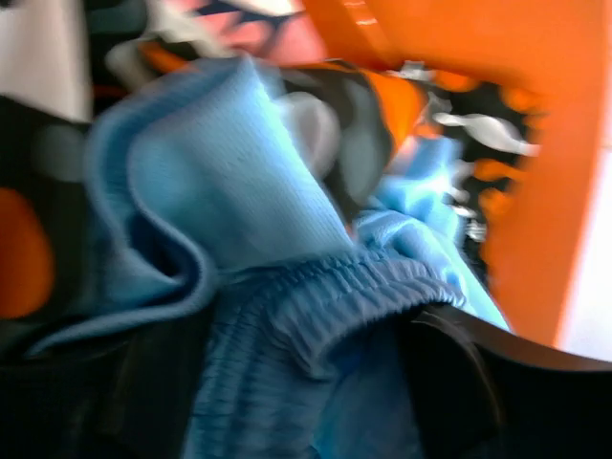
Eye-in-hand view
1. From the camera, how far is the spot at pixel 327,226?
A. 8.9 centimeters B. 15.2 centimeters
A. 8.9 centimeters
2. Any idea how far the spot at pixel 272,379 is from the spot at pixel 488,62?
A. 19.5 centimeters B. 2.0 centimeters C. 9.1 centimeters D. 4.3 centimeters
A. 19.5 centimeters
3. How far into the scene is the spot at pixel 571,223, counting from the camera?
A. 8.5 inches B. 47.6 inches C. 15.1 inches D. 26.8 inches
A. 8.5 inches
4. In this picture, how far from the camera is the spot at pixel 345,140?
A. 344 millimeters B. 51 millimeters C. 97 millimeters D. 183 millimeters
C. 97 millimeters
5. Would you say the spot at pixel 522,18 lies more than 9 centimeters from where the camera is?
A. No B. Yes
B. Yes
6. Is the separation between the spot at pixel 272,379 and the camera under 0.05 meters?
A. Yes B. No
B. No
